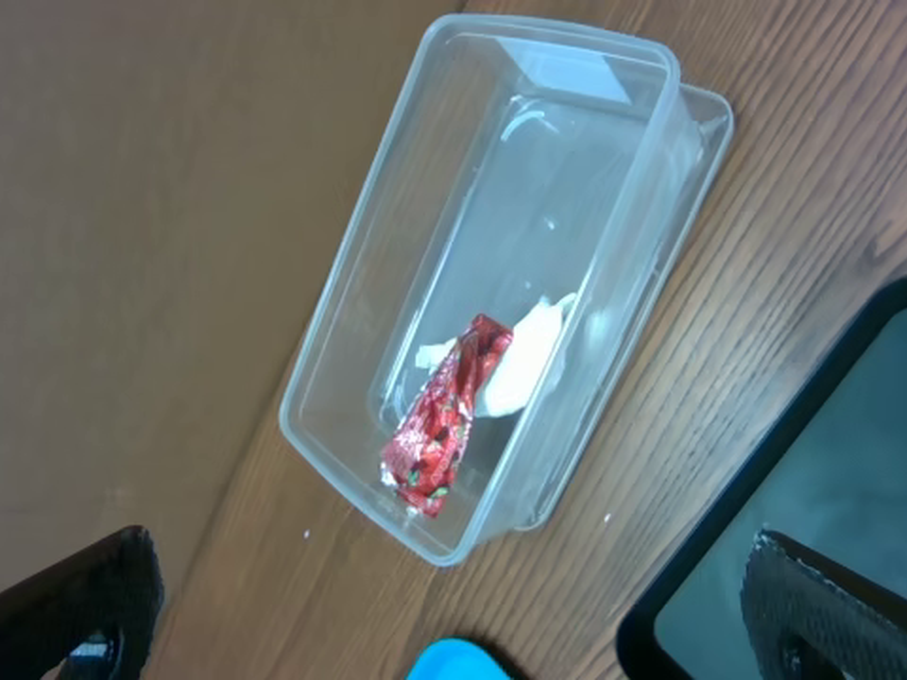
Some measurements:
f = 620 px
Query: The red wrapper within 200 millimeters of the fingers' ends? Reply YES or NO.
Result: NO.
